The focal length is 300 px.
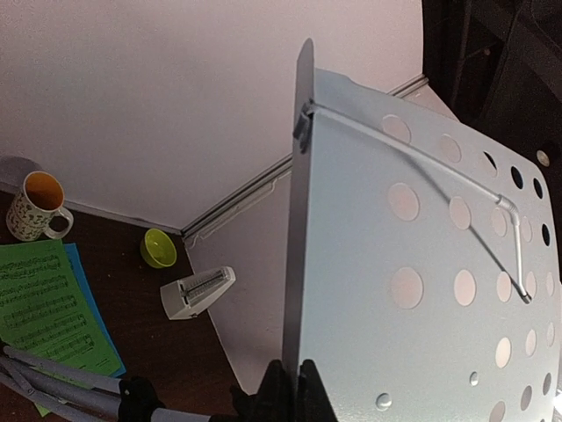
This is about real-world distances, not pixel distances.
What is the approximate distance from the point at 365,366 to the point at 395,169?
94mm

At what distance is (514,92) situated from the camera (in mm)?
2010

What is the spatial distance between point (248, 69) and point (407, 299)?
563 millimetres

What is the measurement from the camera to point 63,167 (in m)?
0.496

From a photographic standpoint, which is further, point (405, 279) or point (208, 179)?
point (208, 179)

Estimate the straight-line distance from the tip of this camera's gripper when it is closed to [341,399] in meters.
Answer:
0.029

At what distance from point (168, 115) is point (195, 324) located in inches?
21.72

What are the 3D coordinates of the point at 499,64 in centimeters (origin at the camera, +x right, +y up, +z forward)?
(192.2, 141.6, 197.7)

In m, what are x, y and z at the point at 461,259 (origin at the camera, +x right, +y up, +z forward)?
(0.091, -0.021, 0.137)

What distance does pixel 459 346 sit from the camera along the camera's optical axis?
4.71 inches

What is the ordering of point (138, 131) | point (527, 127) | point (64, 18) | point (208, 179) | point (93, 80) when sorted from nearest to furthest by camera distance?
1. point (64, 18)
2. point (93, 80)
3. point (138, 131)
4. point (208, 179)
5. point (527, 127)

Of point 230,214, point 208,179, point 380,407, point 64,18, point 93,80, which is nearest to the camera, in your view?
point 380,407

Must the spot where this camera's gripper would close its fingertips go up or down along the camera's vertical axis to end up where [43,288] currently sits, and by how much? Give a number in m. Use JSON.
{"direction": "down", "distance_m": 0.076}

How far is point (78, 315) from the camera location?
46.0 centimetres

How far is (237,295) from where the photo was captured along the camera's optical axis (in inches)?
35.48

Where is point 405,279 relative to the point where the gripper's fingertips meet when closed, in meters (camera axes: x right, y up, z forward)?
(0.050, 0.027, 0.030)

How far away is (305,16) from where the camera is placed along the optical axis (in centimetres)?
48.2

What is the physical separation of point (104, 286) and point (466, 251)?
0.671m

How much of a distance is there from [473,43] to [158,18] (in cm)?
282.4

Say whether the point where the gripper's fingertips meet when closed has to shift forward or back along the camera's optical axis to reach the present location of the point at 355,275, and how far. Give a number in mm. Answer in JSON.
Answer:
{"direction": "forward", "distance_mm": 23}

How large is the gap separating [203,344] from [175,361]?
13.1 centimetres

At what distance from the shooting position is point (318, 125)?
0.135 metres

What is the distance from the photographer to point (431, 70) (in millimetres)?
2763

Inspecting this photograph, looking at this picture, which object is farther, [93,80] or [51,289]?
[51,289]

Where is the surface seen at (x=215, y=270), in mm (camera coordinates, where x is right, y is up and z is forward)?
(-177, -122, 695)

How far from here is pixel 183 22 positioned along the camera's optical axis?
1.287 feet

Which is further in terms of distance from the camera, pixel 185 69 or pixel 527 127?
pixel 527 127
